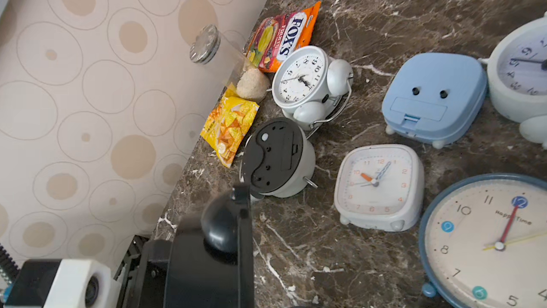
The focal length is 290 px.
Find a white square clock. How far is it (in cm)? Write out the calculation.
Location: (380, 184)
Opposite edges: (374, 228), (384, 144)
Size in pixels = √((384 - 374)² + (228 - 144)²) = 85 px
Physical size ≈ 9.4 cm
Distance from the camera = focal length · physical size / size in pixels = 290 · 9.4 / 85 = 32.1 cm
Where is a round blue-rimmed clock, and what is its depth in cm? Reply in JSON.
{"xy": [514, 247], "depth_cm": 24.6}
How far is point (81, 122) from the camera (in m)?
0.606
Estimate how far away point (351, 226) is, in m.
0.378
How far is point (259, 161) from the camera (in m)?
0.456
